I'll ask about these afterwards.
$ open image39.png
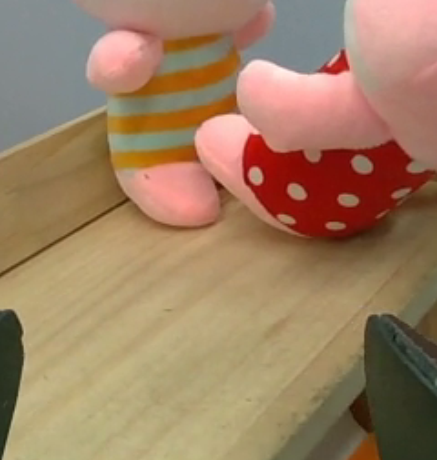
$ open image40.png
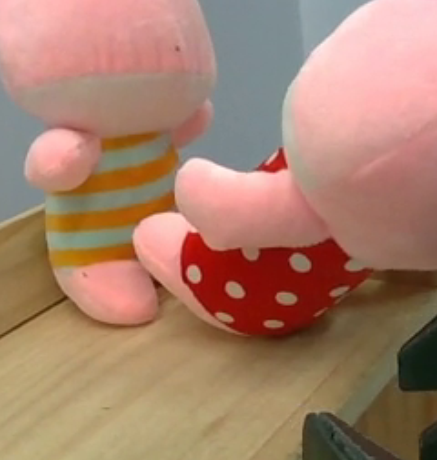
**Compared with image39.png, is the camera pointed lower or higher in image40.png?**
higher

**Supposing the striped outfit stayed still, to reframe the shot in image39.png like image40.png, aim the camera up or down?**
up

